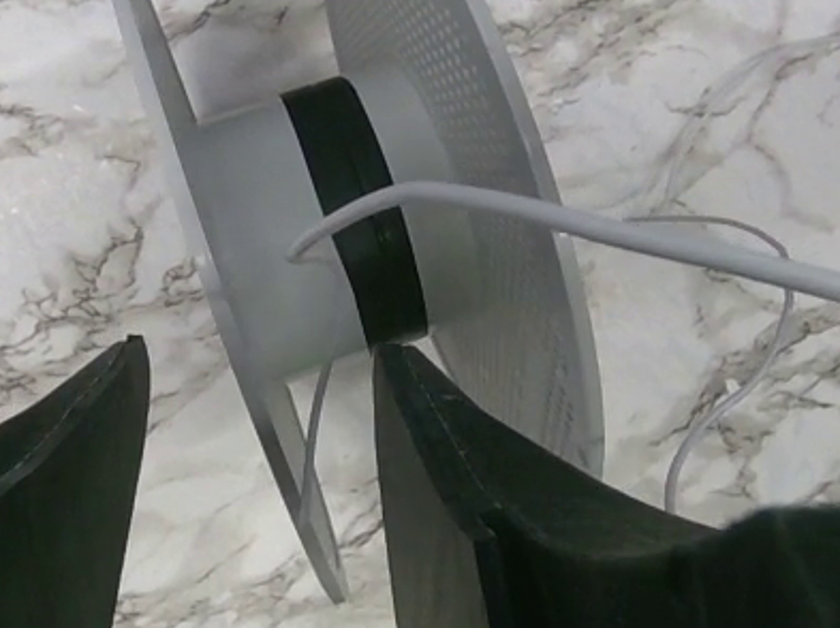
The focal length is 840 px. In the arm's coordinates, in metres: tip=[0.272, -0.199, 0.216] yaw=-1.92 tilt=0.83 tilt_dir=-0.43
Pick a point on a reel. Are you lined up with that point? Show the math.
Reel: pixel (422, 101)
Spot straight below the gripper: (266, 362)
Offset right in the picture ≈ 0.041 m
Offset up in the picture ≈ 0.056 m
Picture right, in the arm's axes = (cos(yaw), sin(yaw)) = (cos(-1.92), sin(-1.92)) = (-0.342, -0.940)
Picture up, in the arm's axes = (-sin(yaw), cos(yaw)) = (0.940, -0.342)
Move = offset right * picture right + offset up * picture up = 0.041 * (-0.342, -0.940) + 0.056 * (0.940, -0.342) = (0.039, -0.058) m
Goal = tip + move = (0.272, -0.199) + (0.039, -0.058) = (0.311, -0.257) m
Length of the move = sqrt(0.039^2 + (-0.058)^2) = 0.070 m
Lined up (within 0.02 m)? 0.070 >= 0.02, so no
